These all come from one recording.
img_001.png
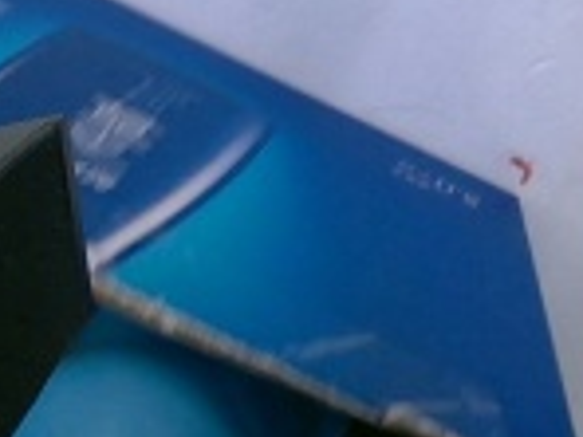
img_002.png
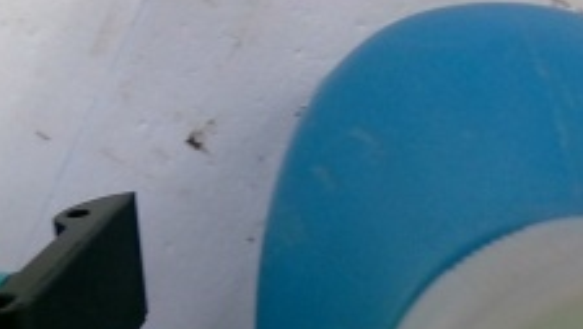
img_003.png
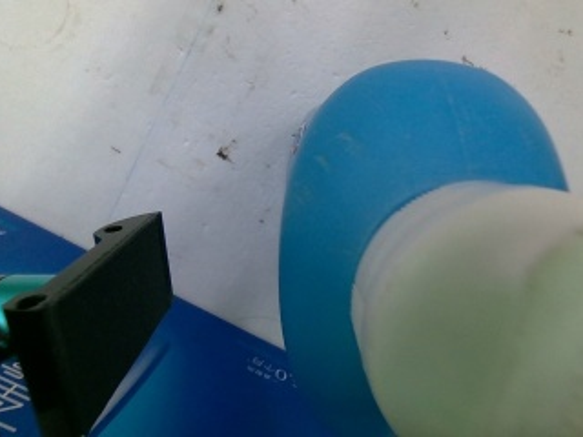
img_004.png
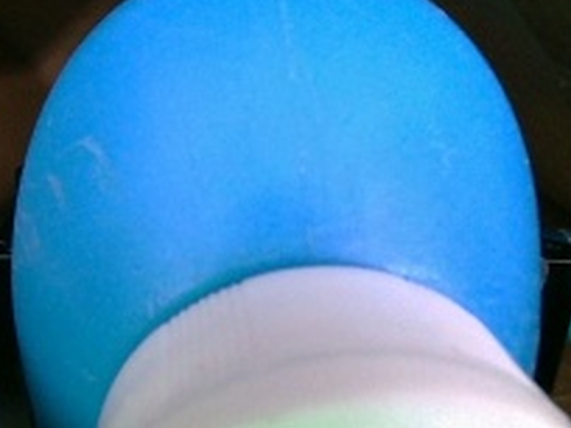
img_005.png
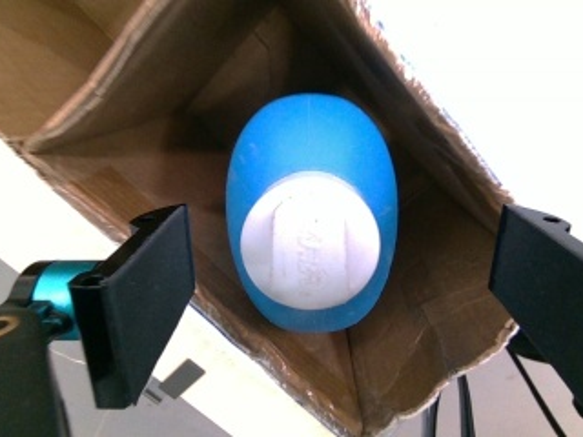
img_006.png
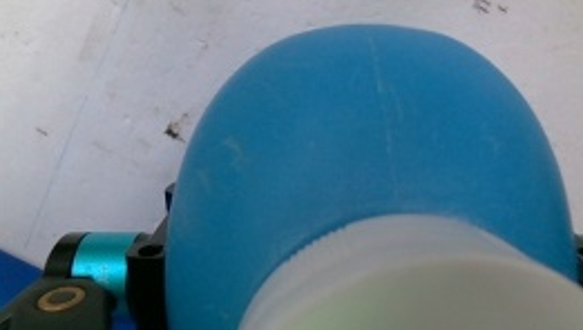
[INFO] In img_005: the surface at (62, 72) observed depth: 171 millimetres
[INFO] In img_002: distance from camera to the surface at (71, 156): 220 millimetres
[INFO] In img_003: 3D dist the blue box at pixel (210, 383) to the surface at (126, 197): 114 millimetres
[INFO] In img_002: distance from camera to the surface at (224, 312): 223 millimetres
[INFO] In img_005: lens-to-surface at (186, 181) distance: 193 millimetres
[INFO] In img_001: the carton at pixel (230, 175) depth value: 221 millimetres
